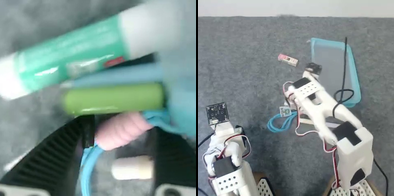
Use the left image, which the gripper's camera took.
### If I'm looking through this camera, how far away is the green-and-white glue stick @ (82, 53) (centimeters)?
10.1 centimeters.

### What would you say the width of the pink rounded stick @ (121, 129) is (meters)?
0.016 meters.

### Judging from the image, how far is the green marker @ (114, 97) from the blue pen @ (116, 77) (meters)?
0.010 meters.

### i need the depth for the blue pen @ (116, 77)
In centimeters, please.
11.2 centimeters.

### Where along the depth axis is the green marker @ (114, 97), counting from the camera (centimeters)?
11.1 centimeters.

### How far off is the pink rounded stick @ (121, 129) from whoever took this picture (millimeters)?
121 millimeters.

